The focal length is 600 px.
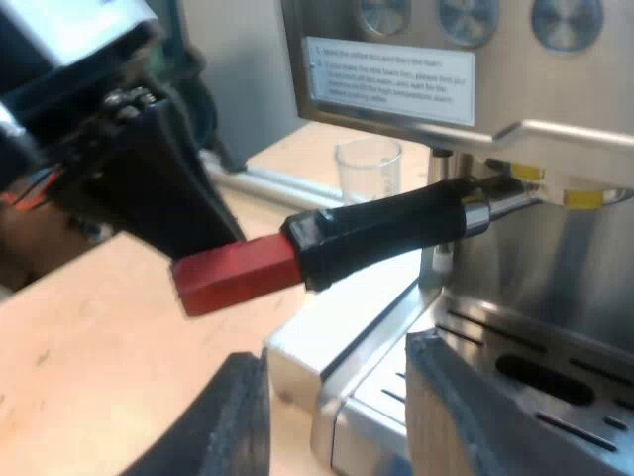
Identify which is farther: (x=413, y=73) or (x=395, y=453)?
(x=395, y=453)

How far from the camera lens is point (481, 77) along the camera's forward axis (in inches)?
7.76

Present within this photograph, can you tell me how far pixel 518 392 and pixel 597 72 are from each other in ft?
0.695

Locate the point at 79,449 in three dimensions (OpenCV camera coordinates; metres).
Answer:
(-0.166, 0.135, 0.411)

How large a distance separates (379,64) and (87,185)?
0.378 feet

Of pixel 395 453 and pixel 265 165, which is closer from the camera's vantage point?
pixel 395 453

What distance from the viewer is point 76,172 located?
217mm

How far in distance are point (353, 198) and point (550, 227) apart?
18.0cm

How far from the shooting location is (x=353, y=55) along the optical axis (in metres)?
0.223

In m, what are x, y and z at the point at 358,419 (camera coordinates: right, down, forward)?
(0.018, 0.095, 0.338)

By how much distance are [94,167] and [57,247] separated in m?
0.958

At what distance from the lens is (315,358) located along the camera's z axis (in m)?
0.383

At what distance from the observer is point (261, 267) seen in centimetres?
23.9

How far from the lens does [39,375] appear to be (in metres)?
0.474

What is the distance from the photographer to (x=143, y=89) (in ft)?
0.870

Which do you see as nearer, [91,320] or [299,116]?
[299,116]

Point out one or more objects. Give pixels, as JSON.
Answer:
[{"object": "measuring glass", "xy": [369, 169]}]

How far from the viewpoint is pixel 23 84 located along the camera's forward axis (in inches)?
8.09
